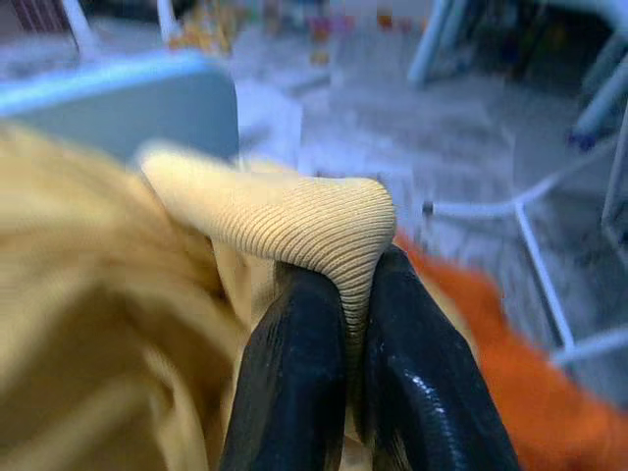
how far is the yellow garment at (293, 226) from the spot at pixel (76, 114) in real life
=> 29.9 cm
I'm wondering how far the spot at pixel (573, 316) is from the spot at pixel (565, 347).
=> 16.6 cm
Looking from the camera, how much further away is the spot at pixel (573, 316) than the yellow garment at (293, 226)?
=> 86.3 cm
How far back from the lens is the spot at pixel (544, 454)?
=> 18.2 cm
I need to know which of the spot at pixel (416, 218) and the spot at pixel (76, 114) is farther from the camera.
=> the spot at pixel (416, 218)
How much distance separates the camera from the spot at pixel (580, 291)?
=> 98.1 cm
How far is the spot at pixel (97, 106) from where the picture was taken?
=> 30.4 cm
